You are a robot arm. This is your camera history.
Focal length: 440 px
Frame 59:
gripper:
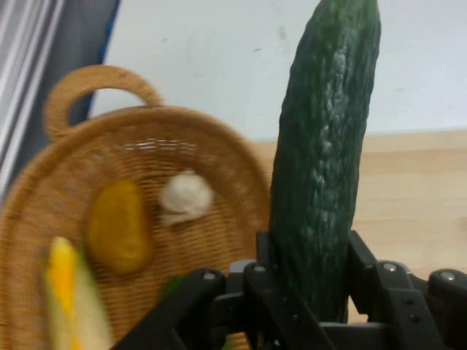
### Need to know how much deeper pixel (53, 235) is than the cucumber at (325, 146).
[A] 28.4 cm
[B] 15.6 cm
[A] 28.4 cm

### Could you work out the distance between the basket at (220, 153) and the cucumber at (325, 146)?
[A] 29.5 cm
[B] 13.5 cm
[A] 29.5 cm

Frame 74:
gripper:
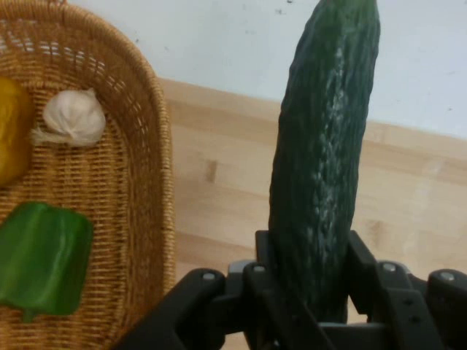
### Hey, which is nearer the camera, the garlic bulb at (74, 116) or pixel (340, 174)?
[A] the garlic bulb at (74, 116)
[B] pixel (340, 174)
[B] pixel (340, 174)

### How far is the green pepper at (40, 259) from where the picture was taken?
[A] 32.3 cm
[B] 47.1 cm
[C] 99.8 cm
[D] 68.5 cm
[A] 32.3 cm

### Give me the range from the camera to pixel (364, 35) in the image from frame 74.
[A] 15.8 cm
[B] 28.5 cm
[A] 15.8 cm

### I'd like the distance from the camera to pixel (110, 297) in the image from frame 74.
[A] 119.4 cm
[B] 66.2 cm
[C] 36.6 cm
[C] 36.6 cm

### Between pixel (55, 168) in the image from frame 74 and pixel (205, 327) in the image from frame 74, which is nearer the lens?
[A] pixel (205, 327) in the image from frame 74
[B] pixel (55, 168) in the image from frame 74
[A] pixel (205, 327) in the image from frame 74

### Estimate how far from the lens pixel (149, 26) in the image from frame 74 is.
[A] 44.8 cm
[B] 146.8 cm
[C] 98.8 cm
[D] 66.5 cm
[A] 44.8 cm

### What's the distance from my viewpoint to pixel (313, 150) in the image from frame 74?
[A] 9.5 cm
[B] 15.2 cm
[B] 15.2 cm

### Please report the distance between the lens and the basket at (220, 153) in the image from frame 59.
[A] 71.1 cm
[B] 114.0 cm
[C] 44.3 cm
[C] 44.3 cm

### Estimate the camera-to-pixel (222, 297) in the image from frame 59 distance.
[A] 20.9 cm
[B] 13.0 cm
[B] 13.0 cm

